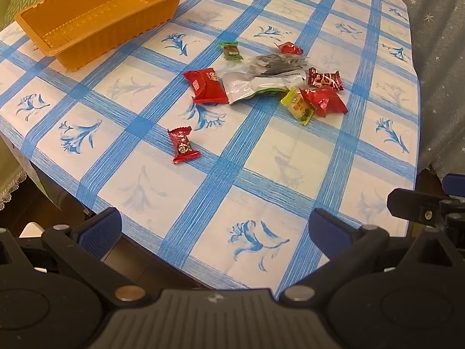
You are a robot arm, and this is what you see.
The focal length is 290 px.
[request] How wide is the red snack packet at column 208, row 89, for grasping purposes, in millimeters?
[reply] To grasp the red snack packet at column 208, row 89, the gripper must open about 35mm.
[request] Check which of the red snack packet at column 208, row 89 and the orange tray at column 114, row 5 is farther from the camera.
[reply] Looking at the red snack packet at column 208, row 89 and the orange tray at column 114, row 5, the one further back is the orange tray.
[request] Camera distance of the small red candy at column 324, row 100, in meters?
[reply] From where the picture was taken, the small red candy at column 324, row 100 is about 0.345m away.
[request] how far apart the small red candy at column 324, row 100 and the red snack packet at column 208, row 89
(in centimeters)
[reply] Measured in 3D, the distance from the small red candy at column 324, row 100 to the red snack packet at column 208, row 89 is 14.9cm.
